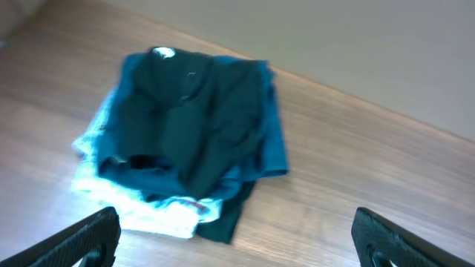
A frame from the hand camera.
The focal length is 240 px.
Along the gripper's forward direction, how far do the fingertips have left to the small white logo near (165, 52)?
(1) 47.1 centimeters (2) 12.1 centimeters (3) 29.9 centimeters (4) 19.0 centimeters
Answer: 3
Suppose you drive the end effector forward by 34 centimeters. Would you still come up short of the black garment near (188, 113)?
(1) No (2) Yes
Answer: 1
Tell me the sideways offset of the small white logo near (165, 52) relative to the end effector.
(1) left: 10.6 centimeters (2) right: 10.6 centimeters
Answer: 1
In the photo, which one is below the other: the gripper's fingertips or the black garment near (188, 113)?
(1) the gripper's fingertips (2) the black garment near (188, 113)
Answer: 1
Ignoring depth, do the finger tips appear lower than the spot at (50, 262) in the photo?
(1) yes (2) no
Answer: 2
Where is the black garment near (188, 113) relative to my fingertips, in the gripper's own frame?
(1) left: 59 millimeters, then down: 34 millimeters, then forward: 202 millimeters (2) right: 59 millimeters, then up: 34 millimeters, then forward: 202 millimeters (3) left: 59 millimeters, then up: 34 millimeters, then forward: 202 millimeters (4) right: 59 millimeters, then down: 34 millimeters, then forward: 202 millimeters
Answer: 1
